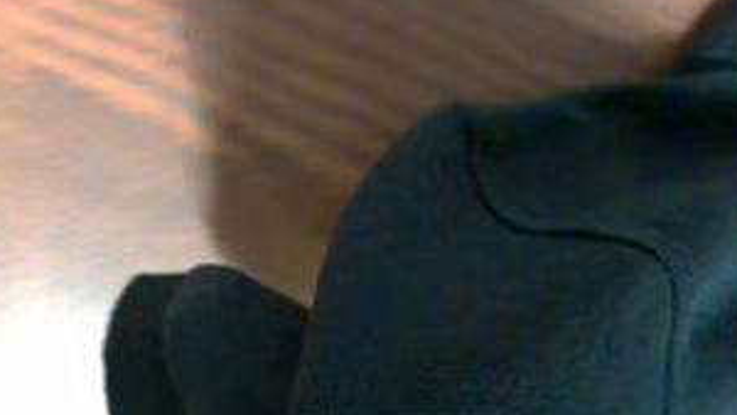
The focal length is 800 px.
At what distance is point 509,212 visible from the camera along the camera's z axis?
10.21 inches

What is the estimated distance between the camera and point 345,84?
0.286 m

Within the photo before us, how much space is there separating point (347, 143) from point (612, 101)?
94 millimetres

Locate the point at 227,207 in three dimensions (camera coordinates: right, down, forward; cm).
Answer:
(-5.0, 0.0, 27.7)

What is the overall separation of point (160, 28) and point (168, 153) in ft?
0.142

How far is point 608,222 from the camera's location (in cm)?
26.3

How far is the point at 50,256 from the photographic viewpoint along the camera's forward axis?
0.263 meters

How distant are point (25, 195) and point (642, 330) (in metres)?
0.205

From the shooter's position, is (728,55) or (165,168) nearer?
(165,168)

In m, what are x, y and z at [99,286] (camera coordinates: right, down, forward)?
(-0.094, 0.027, 0.267)

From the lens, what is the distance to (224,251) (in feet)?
0.907

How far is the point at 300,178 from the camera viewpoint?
0.283m

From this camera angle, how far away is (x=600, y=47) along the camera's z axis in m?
0.307

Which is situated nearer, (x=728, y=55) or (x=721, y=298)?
(x=721, y=298)

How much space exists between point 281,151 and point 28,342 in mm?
111

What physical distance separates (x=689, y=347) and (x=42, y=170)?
0.219 meters

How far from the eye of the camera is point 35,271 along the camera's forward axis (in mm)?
262

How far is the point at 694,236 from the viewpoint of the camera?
0.871ft

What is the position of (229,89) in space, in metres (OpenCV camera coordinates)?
(-0.049, -0.041, 0.277)

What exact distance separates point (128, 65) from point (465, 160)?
0.118 m

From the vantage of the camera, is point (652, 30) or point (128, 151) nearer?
point (128, 151)
